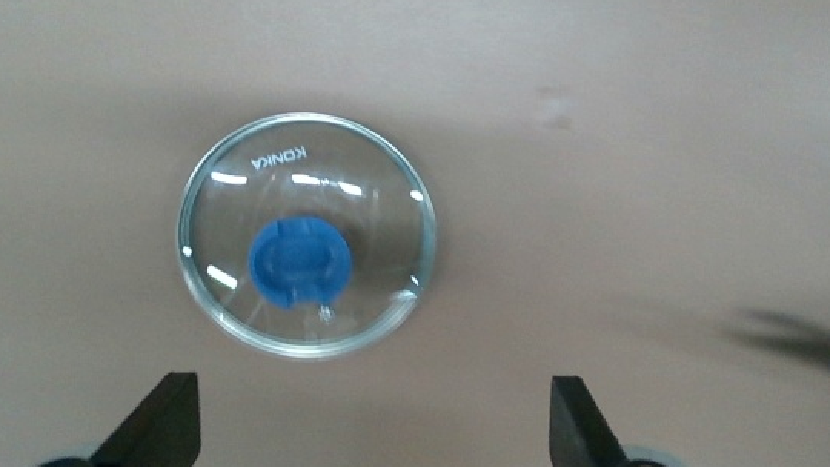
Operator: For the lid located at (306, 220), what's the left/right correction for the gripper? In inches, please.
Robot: About 2.5 in to the left, I think.
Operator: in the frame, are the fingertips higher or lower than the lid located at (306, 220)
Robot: The fingertips are lower in the frame.
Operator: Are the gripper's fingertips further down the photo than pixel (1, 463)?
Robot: Nope.
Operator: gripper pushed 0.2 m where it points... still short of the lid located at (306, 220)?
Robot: Yep
